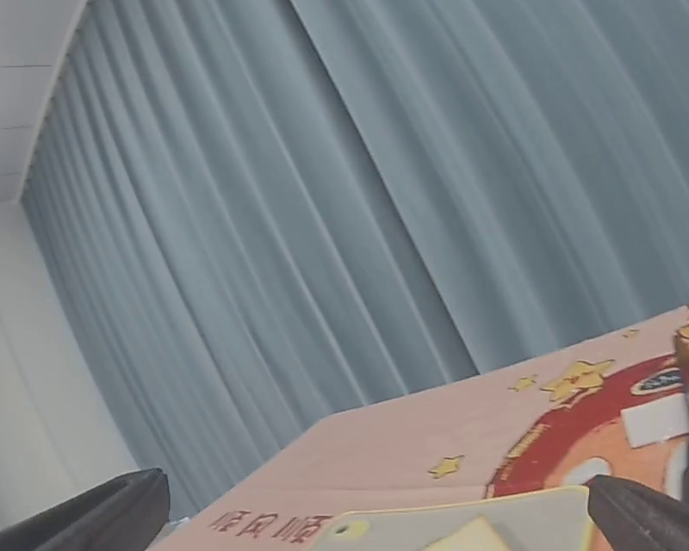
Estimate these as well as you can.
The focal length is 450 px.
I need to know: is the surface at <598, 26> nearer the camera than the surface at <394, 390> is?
yes
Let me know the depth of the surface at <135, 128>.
1.83 m
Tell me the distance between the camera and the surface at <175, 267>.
1.87 m
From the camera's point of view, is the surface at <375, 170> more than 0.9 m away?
yes
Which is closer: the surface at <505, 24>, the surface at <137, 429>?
the surface at <505, 24>
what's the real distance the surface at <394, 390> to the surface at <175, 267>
1.10 m
